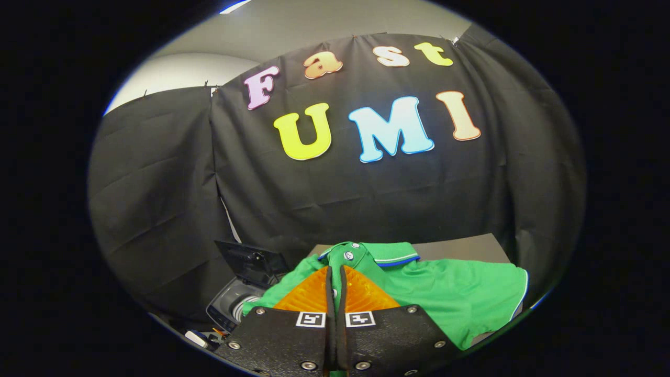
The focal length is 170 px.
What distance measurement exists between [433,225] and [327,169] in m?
0.64

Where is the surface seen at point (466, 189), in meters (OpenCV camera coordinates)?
(0.606, -0.031, 0.668)

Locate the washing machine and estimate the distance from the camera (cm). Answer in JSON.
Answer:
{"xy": [236, 298], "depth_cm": 46.8}

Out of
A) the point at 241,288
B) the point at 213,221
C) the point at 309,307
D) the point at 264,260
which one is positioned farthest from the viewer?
the point at 213,221

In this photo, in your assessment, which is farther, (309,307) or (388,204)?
(388,204)

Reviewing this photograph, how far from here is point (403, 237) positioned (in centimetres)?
84.5

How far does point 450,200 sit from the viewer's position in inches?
27.89

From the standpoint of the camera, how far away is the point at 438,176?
703 mm

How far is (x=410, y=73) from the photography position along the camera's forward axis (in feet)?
1.91

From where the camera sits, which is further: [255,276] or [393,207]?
[393,207]

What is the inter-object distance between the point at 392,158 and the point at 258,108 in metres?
0.87

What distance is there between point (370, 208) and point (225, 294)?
83.2 centimetres

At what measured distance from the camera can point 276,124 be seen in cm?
86.1

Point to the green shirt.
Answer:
(445, 294)

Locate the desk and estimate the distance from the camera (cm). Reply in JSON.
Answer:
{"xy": [471, 244], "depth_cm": 23.6}

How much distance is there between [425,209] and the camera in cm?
76.4

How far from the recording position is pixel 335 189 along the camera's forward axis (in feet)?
2.90

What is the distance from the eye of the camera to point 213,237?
2.672ft

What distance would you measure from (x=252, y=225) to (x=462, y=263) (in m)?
1.08

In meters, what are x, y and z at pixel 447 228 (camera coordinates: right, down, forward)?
(0.552, 0.196, 0.750)
